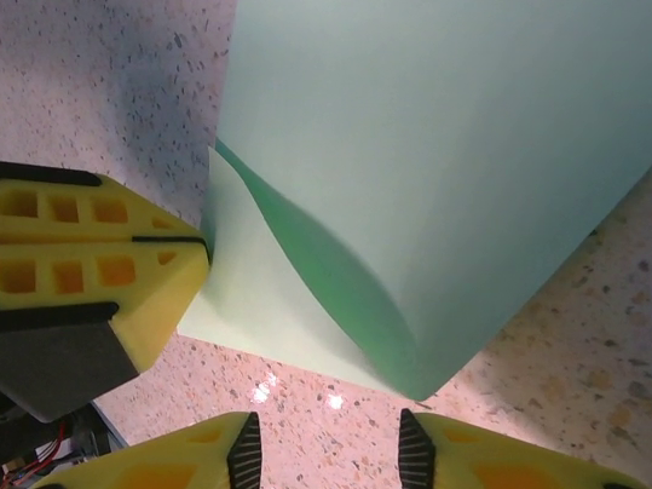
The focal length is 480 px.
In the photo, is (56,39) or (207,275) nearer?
(207,275)

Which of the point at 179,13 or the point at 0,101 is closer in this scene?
the point at 179,13

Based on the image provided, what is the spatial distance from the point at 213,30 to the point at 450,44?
7.7 centimetres

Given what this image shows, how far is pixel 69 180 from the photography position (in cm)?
13.8

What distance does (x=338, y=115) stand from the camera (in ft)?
0.358

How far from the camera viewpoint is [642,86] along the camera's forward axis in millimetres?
67

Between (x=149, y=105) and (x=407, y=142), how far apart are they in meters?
0.115

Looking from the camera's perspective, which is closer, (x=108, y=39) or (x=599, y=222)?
(x=599, y=222)

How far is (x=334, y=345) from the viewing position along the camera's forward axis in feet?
0.402

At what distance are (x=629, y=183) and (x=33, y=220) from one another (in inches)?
5.28

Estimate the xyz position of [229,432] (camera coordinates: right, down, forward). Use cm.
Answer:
(-1.6, 3.1, 7.8)

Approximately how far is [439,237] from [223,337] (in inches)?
3.69

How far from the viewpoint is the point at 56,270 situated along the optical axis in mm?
120

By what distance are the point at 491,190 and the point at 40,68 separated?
257 mm

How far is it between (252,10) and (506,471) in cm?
11.6

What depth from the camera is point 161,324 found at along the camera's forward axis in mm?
137

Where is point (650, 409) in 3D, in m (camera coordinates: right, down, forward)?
(0.053, 0.027, 0.077)

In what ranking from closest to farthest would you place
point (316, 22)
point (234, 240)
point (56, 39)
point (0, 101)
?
point (316, 22), point (234, 240), point (56, 39), point (0, 101)

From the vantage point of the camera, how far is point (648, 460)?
0.079 metres

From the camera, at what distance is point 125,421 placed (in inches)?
12.45

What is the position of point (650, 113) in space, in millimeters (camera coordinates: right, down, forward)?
(46, -19, 67)

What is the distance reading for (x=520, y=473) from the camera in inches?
2.67

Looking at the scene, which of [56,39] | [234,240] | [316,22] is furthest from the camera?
[56,39]
